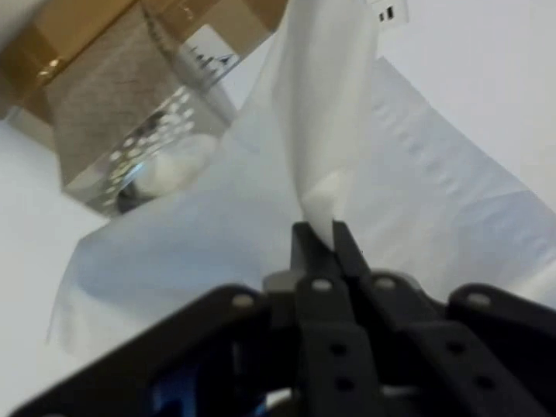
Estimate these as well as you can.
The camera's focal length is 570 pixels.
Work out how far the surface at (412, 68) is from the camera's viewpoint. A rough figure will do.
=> 0.64 meters
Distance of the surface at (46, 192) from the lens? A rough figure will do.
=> 0.57 meters
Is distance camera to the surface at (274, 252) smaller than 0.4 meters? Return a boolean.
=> true
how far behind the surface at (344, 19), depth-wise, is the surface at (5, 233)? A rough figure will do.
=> 0.42 meters
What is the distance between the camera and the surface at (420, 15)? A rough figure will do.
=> 0.59 meters
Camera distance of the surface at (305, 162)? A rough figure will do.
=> 0.16 meters
